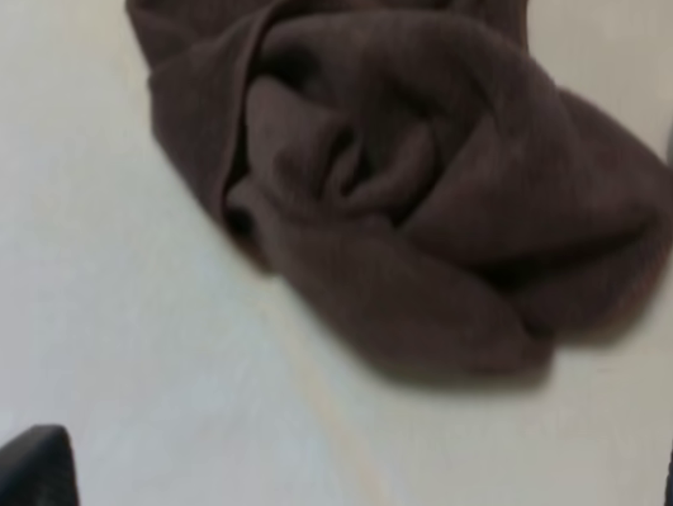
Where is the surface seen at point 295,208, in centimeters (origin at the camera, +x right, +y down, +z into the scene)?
(-1.1, -1.2, 20.4)

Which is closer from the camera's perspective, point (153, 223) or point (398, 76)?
point (398, 76)

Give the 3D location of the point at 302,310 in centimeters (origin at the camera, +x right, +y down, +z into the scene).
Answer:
(-1.2, 1.9, 25.9)

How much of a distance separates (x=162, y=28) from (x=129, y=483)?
154 millimetres

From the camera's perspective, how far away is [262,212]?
21.5 centimetres

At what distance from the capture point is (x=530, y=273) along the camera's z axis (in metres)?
0.230

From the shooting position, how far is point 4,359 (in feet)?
0.889

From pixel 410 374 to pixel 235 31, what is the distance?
0.121m

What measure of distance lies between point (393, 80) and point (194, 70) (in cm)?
6.4

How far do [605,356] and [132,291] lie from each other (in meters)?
0.160

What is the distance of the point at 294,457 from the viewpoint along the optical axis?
25.4cm

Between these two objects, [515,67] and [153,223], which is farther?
[153,223]

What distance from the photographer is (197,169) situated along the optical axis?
242 mm

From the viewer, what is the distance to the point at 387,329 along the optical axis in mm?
226

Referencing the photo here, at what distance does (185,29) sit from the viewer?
0.260 meters

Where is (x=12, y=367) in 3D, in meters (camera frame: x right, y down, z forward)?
(-0.113, 0.040, 0.270)

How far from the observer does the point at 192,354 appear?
0.262 metres

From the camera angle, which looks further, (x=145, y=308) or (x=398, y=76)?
(x=145, y=308)

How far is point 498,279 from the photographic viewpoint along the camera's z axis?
23.2cm

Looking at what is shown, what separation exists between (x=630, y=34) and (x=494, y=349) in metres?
0.117

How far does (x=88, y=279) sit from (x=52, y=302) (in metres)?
0.015
